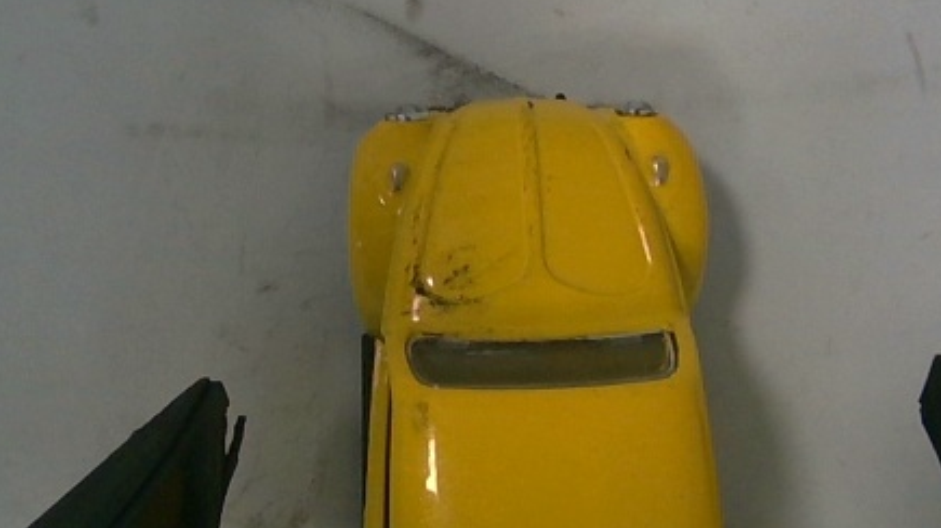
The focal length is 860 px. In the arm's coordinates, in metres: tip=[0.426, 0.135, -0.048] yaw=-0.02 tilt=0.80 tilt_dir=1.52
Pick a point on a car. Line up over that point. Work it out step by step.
Car: pixel (535, 444)
Spot straight below the gripper: (540, 385)
Offset right in the picture ≈ -0.001 m
Offset up in the picture ≈ -0.007 m
Picture right, in the arm's axes = (cos(yaw), sin(yaw)) = (cos(-0.02), sin(-0.02)) = (1.000, -0.020)
Picture up, in the arm's axes = (-sin(yaw), cos(yaw)) = (0.020, 1.000)
Move = offset right * picture right + offset up * picture up = -0.001 * (1.000, -0.020) + (-0.007) * (0.020, 1.000) = (-0.001, -0.007) m
New position = tip + move = (0.426, 0.135) + (-0.001, -0.007) = (0.425, 0.128) m
Distance to move = sqrt((-0.001)^2 + (-0.007)^2) = 0.007 m
Already lined up (within 0.02 m)? 0.007 < 0.02, so yes
